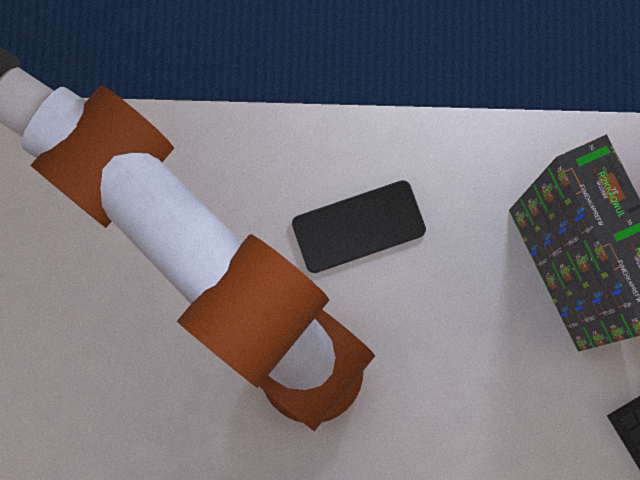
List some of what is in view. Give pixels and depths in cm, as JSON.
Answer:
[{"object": "phone", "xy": [358, 226], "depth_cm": 142.1}]

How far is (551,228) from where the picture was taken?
1.27m

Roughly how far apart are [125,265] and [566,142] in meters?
0.58

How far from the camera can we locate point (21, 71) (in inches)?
43.38

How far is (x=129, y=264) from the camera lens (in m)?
1.42

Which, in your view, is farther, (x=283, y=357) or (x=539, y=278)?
(x=539, y=278)

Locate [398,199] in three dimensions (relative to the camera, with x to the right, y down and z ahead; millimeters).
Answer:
(99, -51, 1426)

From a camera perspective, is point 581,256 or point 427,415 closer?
point 581,256

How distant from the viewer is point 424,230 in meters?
1.42

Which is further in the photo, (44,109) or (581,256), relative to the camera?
(581,256)

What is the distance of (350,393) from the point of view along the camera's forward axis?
4.468ft

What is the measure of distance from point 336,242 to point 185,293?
1.359 ft

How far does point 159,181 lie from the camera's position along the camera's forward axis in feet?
3.47

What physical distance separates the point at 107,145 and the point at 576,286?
0.55 meters

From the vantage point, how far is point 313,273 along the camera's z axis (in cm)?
142.0

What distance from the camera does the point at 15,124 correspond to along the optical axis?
1091 mm

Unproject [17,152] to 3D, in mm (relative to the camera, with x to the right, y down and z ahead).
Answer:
(-387, -112, 1445)

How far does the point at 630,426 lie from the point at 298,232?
47.0 centimetres
